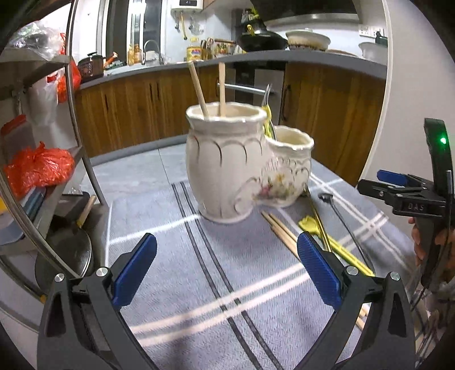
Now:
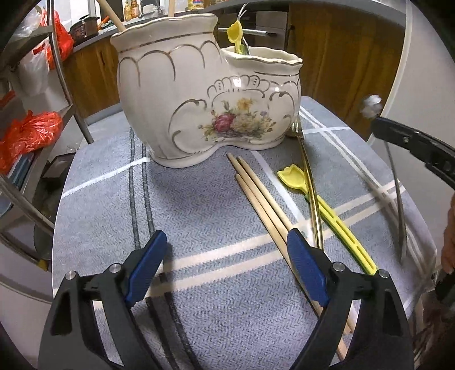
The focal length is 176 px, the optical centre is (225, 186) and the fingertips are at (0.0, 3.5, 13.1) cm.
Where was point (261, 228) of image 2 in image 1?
[295, 260]
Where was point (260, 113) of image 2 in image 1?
[288, 183]
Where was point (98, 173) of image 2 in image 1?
[151, 225]
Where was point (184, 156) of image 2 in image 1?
[236, 215]
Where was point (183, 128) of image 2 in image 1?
[243, 196]
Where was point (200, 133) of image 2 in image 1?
[250, 199]
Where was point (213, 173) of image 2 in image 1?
[255, 226]
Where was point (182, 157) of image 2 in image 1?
[234, 216]
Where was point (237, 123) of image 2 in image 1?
[272, 190]
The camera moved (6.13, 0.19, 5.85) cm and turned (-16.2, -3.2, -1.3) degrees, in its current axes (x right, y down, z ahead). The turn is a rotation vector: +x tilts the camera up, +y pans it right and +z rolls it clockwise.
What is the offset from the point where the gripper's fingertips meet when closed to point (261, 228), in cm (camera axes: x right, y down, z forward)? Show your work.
Match in image 1: (295, 260)
Lens distortion: too large to triangulate
Depth by eye ≈ 12.8 cm
Right of the camera ≈ 2.7 cm
Down from the camera ≈ 3.2 cm
From the fingertips = (right, down, depth) − fingertips = (2.7, 3.2, 12.8) − (0.0, 3.5, 13.1) = (2.7, -0.3, -0.3) cm
Between the fingers? maybe
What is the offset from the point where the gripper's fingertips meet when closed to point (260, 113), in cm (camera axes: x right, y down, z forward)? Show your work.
Match in image 1: (288, 183)
Lens distortion: small
Without the rotation = (288, 183) rotated by (16.2, 3.2, 1.3) degrees = (303, 133)
Shift in x = 303 − 260 = 43 px
Pixels from centre = 303 − 225 = 78 px
Depth = (focal length × move right − pixels from centre × move ahead) ÷ shift = (176 × 6.13 − 78 × 5.85) ÷ 43 = (1078.88 − 456.3) ÷ 43 = 622.58 ÷ 43 = 14.5 cm
Right of the camera ≈ 3.1 cm
Down from the camera ≈ -6.6 cm
From the fingertips = (right, down, depth) − fingertips = (3.1, -6.6, 14.5) − (0.0, 3.5, 13.1) = (3.1, -10.1, 1.4) cm
Between the fingers? no
